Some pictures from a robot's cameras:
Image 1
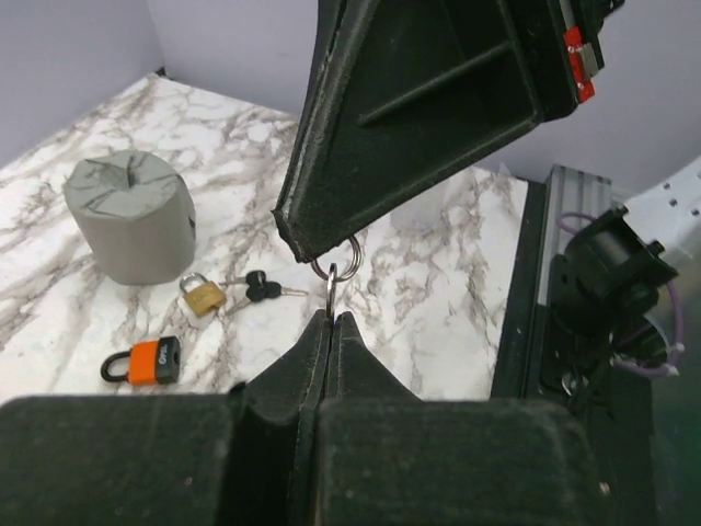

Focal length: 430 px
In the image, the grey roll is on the left.
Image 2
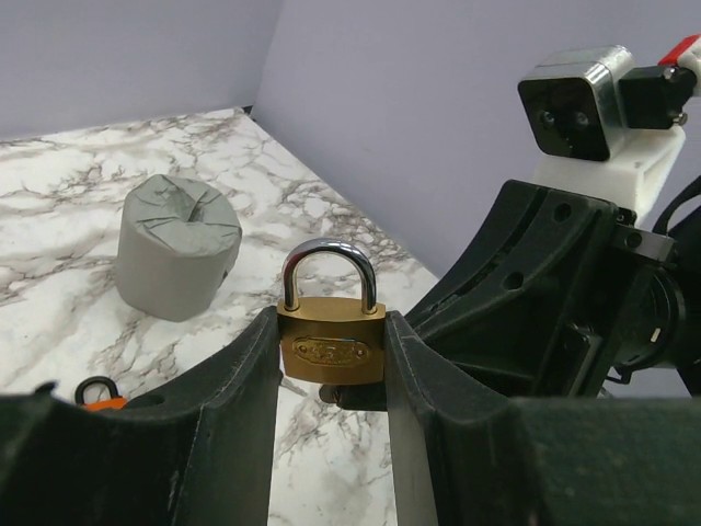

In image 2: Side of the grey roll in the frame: left.
